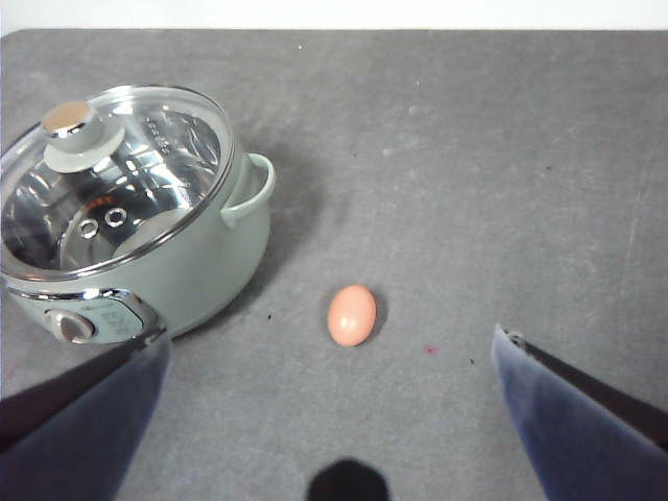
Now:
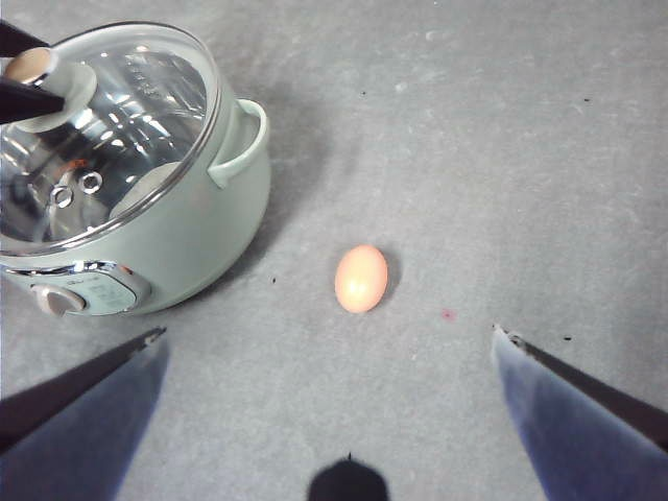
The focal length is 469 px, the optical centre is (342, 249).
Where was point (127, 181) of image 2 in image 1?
[134, 223]
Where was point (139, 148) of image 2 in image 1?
[149, 194]
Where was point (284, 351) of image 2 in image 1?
[277, 382]
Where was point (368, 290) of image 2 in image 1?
[358, 325]
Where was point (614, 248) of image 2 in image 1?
[575, 294]
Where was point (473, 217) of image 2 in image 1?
[452, 264]
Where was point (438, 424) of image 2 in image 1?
[422, 450]
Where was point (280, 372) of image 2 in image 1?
[273, 402]
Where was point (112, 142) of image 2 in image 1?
[125, 186]
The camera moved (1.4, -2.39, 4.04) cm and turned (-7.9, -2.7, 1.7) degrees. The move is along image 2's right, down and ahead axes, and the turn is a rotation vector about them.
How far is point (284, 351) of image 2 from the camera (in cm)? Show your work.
In image 1: (277, 382)
Lens distortion: small
Corrected for the turn = (277, 382) rotated by (7.9, 2.7, -1.7) degrees = (304, 315)
Parallax in y = 315 - 351 = -36 px
Pixels from centre = 315 - 249 = 66 px
Depth = (focal length * move down - pixels from centre * move ahead) / parallax = (469 * (-2.39) - 66 * 4.04) / (-36) = (-1120.91 - 266.64) / (-36) = -1387.55 / (-36) = 38.5 cm
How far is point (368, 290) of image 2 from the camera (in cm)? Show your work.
In image 1: (358, 325)
Lens distortion: small
Corrected for the turn = (358, 325) rotated by (7.9, 2.7, -1.7) degrees = (381, 259)
Parallax in y = 259 - 290 = -31 px
Pixels from centre = 259 - 249 = 10 px
Depth = (focal length * move down - pixels from centre * move ahead) / parallax = (469 * (-2.39) - 10 * 4.04) / (-31) = (-1120.91 - 40.4) / (-31) = -1161.31 / (-31) = 37.5 cm
